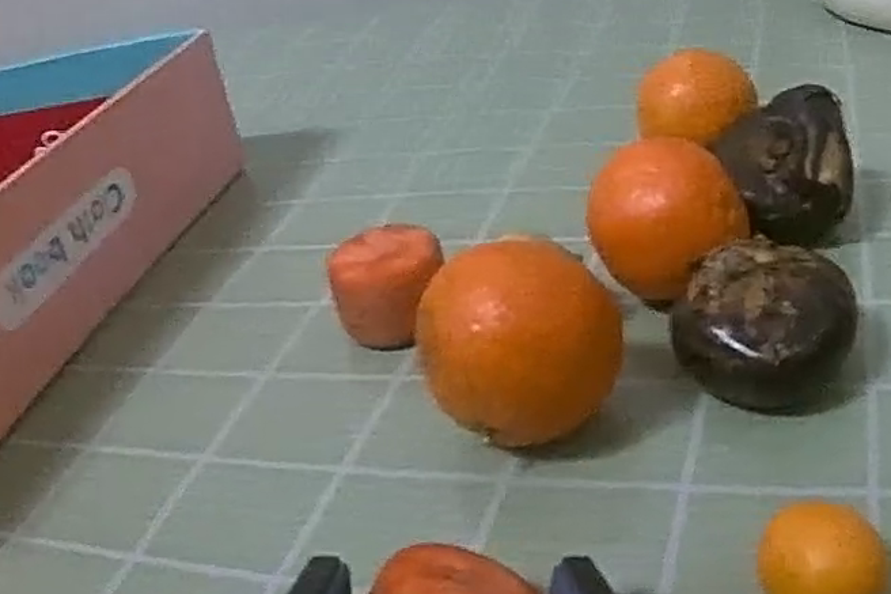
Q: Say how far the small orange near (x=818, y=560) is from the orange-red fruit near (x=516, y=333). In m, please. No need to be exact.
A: 0.07 m.
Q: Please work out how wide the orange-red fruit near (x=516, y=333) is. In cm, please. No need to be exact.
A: 4 cm.
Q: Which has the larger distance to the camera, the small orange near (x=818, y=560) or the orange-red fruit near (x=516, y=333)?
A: The orange-red fruit.
